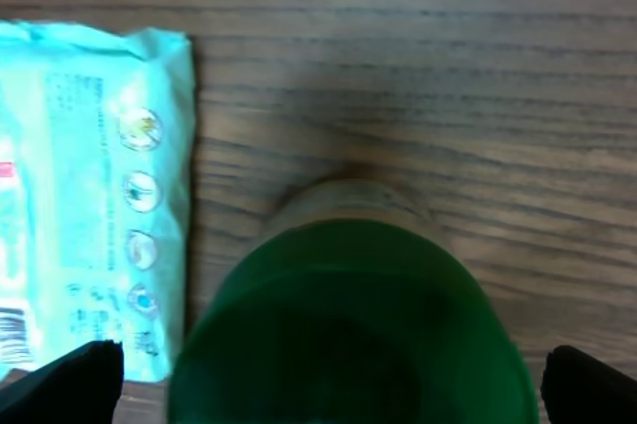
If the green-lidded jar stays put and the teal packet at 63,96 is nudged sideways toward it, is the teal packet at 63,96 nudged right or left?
right
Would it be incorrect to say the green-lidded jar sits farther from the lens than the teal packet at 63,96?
yes
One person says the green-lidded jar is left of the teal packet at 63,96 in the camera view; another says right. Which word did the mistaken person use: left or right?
left
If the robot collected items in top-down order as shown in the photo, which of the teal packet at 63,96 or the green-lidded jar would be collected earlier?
the teal packet
